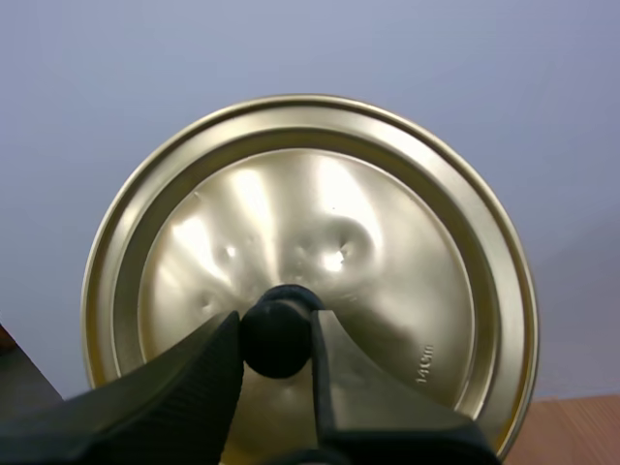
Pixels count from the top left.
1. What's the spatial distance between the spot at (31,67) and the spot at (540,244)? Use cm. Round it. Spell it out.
Fifty-three centimetres.
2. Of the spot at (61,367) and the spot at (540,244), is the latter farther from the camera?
No.
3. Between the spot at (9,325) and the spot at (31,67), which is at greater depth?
The spot at (9,325).
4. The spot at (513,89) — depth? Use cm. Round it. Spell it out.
Thirty-four centimetres.
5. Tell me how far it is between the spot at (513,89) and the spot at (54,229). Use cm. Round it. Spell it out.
Forty-eight centimetres.
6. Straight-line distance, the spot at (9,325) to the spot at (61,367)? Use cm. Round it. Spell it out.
Nine centimetres.
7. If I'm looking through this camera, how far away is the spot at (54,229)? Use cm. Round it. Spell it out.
Forty centimetres.
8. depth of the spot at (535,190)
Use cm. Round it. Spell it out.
Thirty-nine centimetres.
